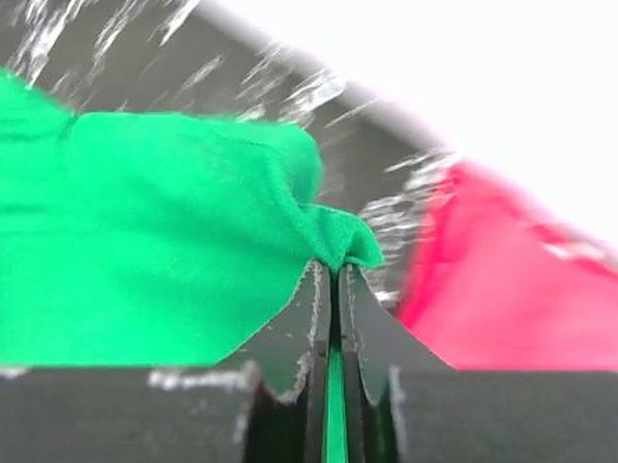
The estimated depth of the magenta-pink t-shirt near (516, 279) from the camera is 46.6 cm.
The estimated depth of the point at (498, 280) from the camera is 46.2 cm.
The estimated depth of the point at (241, 111) from the camera is 45.8 cm.
The estimated depth of the point at (155, 4) from the camera is 45.3 cm.
The estimated depth of the point at (453, 169) from the camera is 49.5 cm.
The estimated depth of the point at (439, 182) from the camera is 49.1 cm.
The range from the camera to the point at (590, 121) is 36.8 cm.
In this image, the depth of the point at (75, 42) is roughly 43.5 cm.
